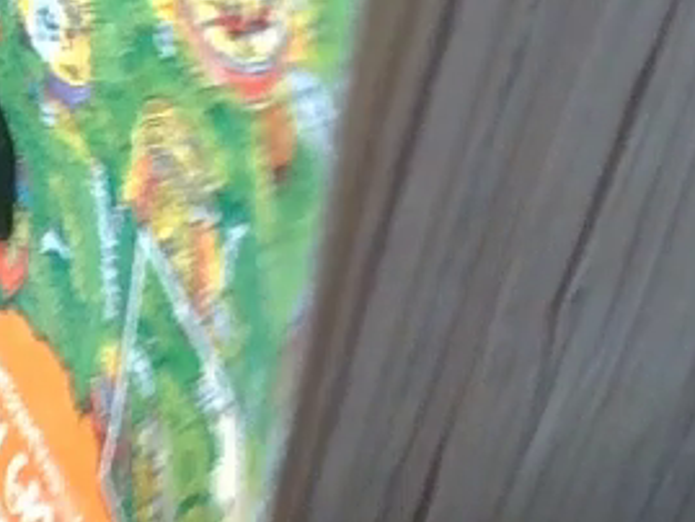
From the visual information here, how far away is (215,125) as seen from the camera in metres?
0.074

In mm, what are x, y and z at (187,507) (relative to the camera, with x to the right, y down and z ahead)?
(-14, 21, 86)

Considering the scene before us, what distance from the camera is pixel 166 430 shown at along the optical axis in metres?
0.090

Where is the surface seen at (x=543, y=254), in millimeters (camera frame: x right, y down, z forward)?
(12, 0, 66)

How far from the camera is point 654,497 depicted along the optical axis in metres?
0.084

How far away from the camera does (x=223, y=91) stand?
7.1 cm

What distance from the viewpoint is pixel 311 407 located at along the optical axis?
66mm

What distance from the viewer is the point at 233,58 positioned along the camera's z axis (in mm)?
70

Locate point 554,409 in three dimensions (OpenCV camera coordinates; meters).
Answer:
(0.014, 0.010, 0.073)

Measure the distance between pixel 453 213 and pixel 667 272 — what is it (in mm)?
18

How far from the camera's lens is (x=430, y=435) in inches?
2.76

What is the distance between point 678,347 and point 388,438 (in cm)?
2.2

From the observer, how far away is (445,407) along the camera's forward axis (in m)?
0.069

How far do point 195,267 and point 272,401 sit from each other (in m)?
0.017

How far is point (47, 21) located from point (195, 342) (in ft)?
0.187

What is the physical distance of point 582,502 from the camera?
80mm
